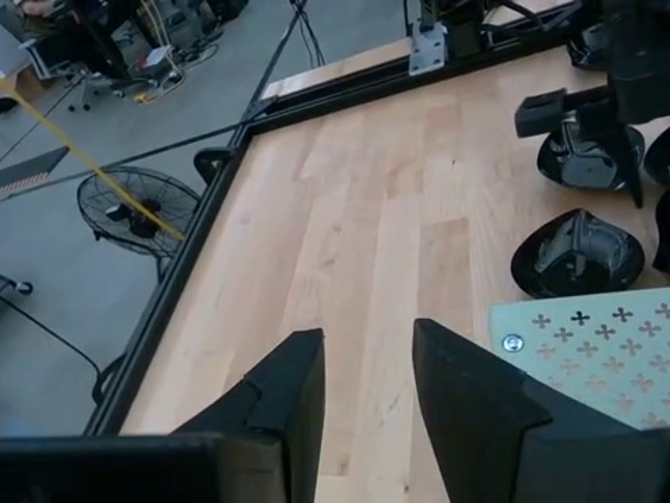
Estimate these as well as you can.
camera depth of point 448,340 - 92 mm
point 3,414 z distance from camera - 1987 mm
camera depth of point 503,132 - 525 mm
depth excess of point 175,95 over point 559,71 - 3471 mm
distance from camera to point 226,348 - 469 mm
point 106,341 distance from viewpoint - 2039 mm
